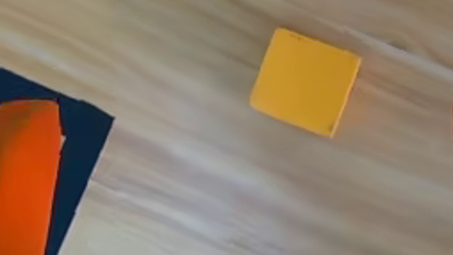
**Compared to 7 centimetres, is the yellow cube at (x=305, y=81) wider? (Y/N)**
N

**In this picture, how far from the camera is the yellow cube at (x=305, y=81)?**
Its depth is about 30.9 centimetres.

